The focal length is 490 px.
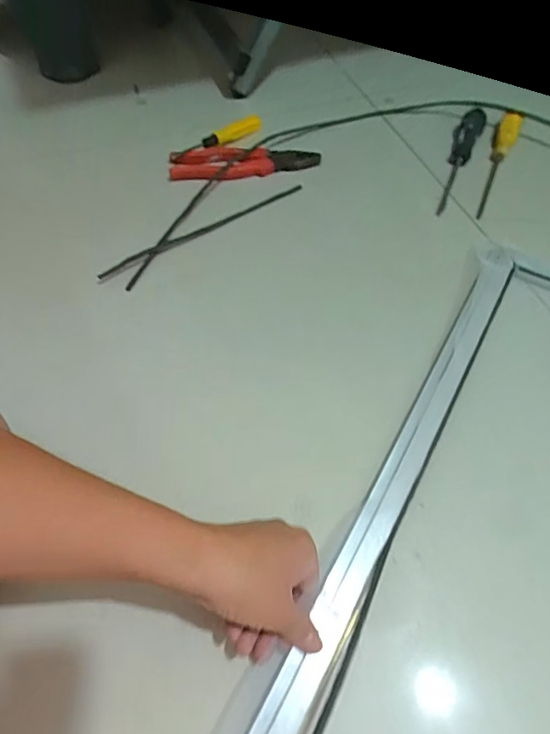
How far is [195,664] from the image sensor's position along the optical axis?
0.337 meters

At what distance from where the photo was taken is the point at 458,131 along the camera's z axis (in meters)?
0.673

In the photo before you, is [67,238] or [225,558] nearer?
[225,558]

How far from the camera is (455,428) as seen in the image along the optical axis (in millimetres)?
429

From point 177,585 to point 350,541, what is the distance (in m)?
0.150

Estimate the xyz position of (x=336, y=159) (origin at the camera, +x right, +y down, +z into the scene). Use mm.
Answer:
(82, -276, 653)

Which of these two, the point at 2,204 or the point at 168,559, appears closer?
the point at 168,559

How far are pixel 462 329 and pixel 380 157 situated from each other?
282 millimetres

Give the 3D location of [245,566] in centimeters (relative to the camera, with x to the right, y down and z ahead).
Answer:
(-1.7, 11.7, 28.8)

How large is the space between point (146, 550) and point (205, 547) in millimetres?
35

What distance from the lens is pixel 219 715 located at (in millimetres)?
321

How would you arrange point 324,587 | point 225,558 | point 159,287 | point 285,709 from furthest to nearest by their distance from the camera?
1. point 159,287
2. point 324,587
3. point 285,709
4. point 225,558

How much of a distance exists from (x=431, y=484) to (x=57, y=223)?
1082mm

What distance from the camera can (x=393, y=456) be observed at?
1.343 ft

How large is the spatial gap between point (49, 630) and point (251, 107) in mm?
689

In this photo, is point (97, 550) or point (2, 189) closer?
point (97, 550)

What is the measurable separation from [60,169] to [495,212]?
0.839 m

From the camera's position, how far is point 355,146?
0.663 m

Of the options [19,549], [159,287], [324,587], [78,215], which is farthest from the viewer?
[78,215]

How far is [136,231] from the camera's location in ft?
3.528

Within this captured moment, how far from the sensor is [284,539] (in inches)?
12.51

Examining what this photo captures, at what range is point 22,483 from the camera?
25.3 cm

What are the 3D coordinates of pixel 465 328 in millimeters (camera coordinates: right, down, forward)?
(190, -39, 490)
